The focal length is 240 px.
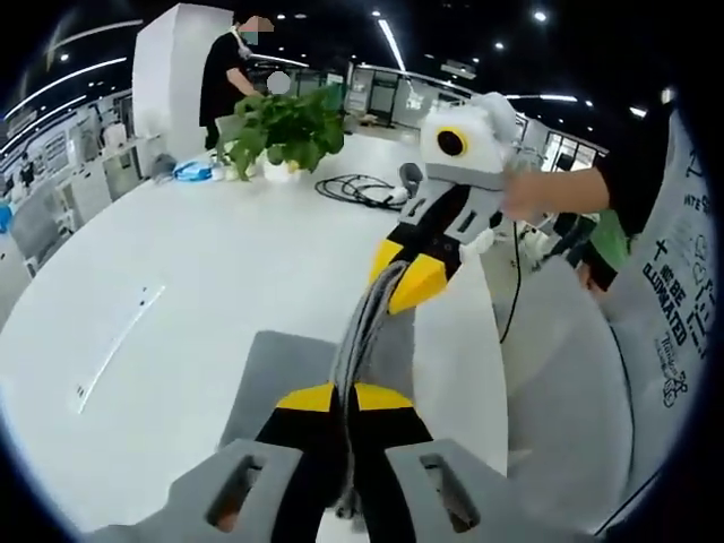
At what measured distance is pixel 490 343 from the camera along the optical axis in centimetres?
34.2

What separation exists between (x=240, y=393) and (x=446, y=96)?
688.3cm

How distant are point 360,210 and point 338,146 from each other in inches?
7.65

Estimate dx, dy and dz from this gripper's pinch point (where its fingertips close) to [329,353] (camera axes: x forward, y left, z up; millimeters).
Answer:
(168, 28, -48)

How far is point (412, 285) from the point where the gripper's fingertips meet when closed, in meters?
0.07

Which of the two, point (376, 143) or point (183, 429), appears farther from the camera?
point (376, 143)

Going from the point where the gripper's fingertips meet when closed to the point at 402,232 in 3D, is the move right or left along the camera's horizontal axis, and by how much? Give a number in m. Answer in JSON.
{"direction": "right", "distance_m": 0.041}

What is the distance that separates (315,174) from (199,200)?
1.261 ft

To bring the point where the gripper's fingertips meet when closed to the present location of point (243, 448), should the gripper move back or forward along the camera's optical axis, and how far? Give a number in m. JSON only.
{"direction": "back", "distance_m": 0.075}

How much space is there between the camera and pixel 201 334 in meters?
0.28

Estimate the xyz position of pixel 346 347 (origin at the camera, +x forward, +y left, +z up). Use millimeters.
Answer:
(130, 4, -40)

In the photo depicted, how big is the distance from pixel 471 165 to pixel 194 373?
368 millimetres

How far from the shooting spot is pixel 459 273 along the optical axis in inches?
18.47

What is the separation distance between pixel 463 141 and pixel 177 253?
0.49 m

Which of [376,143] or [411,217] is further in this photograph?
[376,143]

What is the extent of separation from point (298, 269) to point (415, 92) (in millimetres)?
6580

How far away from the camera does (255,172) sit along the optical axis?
2.235 feet

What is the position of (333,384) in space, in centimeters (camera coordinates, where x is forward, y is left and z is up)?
(11.3, 1.1, -5.5)

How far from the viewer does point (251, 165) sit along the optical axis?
641mm

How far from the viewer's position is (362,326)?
0.14 metres

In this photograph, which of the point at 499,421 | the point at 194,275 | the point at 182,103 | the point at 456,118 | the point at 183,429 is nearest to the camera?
the point at 456,118

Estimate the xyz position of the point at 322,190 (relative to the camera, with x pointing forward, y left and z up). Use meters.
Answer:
(0.658, 0.089, 0.244)

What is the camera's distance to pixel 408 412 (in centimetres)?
7.7

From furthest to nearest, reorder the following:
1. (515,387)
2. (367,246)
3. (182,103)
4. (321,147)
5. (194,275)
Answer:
(182,103) > (321,147) > (367,246) > (194,275) > (515,387)

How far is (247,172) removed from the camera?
65.3cm

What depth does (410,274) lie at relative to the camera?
16.3cm
